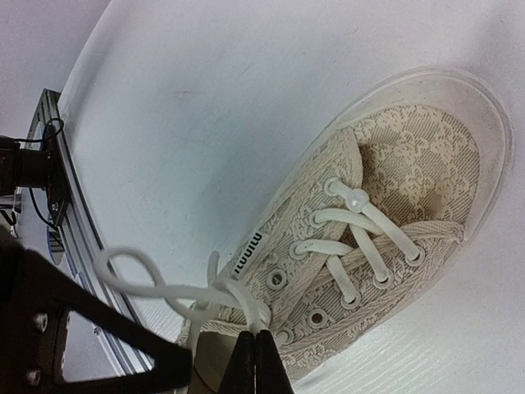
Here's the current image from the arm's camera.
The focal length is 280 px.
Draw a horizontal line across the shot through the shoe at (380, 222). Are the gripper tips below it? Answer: Yes.
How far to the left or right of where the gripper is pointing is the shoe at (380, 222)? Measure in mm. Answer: About 46 millimeters to the right, I think.
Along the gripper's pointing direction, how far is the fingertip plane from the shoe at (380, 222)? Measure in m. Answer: Close to 0.027 meters.
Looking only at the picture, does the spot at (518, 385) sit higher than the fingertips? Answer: No.
